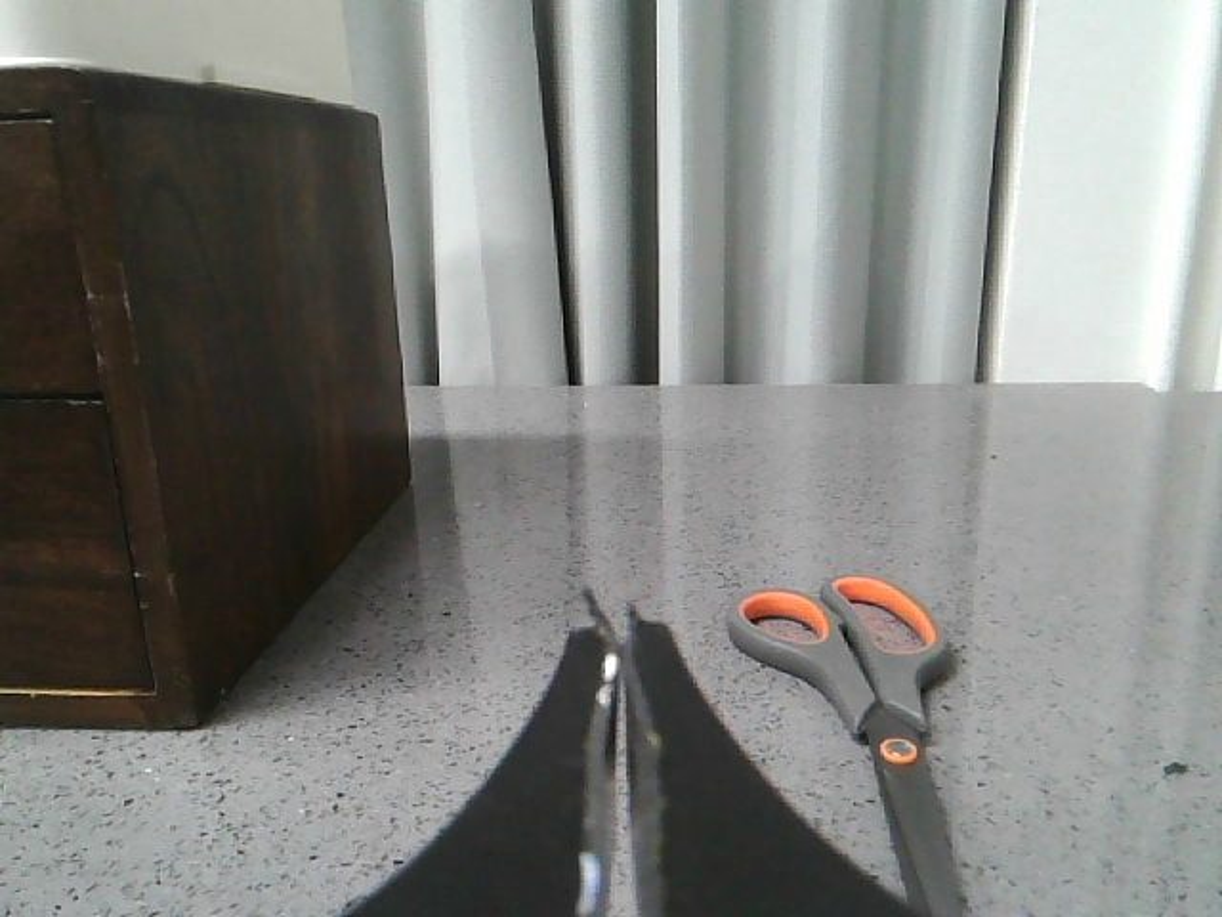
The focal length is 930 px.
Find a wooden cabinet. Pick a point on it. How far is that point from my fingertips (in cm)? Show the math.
Where the fingertips would meet: at (623, 692), depth ≈ 11.7 cm
Wooden cabinet: at (231, 383), depth ≈ 33.1 cm
Forward = object depth − fingertip depth = 33.1 − 11.7 = 21.4 cm
Right of the fingertips ≈ -13.7 cm
Down from the fingertips ≈ -5.1 cm
Straight-line distance = √(forward² + right² + down²) = √(21.4² + (-13.7)² + (-5.1)²) = 25.9 cm
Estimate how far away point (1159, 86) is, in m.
0.66
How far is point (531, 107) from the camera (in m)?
0.71
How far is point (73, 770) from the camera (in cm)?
29.4
